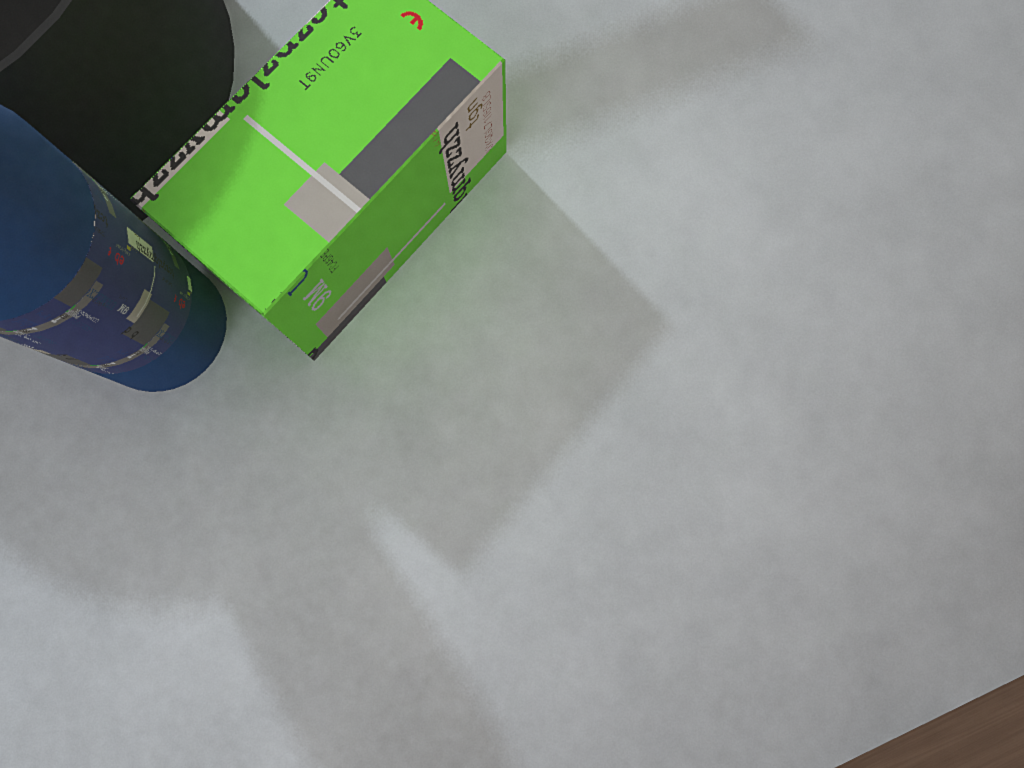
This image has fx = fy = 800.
How far off is the box @ x=336, y=162 from whoever took this picture, in centimeters?
29.1 centimetres
what is distance of point x=299, y=102 to the camera
Give it in centimeters.
29.5 centimetres
is point x=540, y=49 closer than 93 centimetres to the camera
Return a boolean.
true
Report the depth value at point x=302, y=287. Give it in centimeters.
29.1 centimetres
what depth is point x=350, y=285 at
Give it in centimeters.
32.7 centimetres
Depth reading at point x=302, y=309, in centimeters?
30.4 centimetres
How far away does point x=306, y=35 sit from the point where this was shot, in centimeters?
30.1 centimetres
